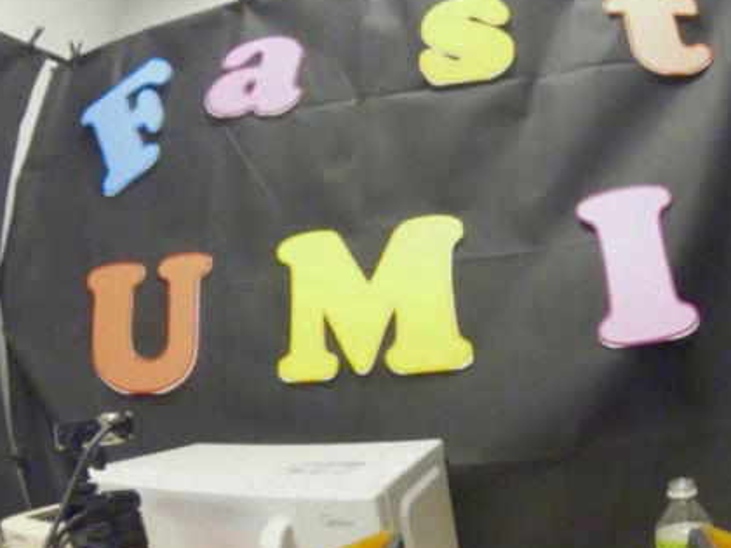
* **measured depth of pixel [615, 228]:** 34.0 inches
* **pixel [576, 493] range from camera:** 31.1 inches
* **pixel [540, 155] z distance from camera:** 37.6 inches
